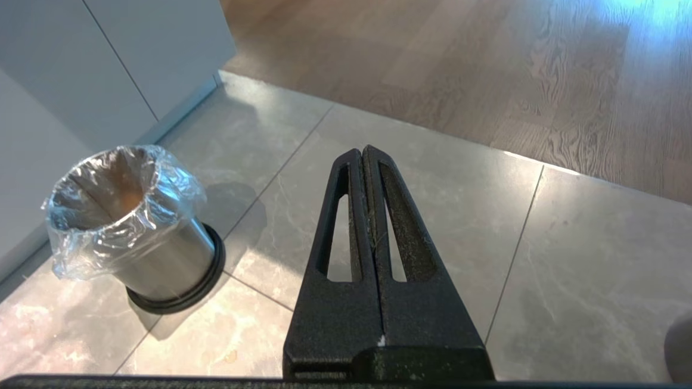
Input: Please, the length of the trash bin at column 128, row 222?
(a) 34.5 centimetres (b) 19.9 centimetres
Output: a
Input: What depth does the camera see the trash bin at column 128, row 222 at?
(a) 129.4 centimetres (b) 60.2 centimetres
Output: b
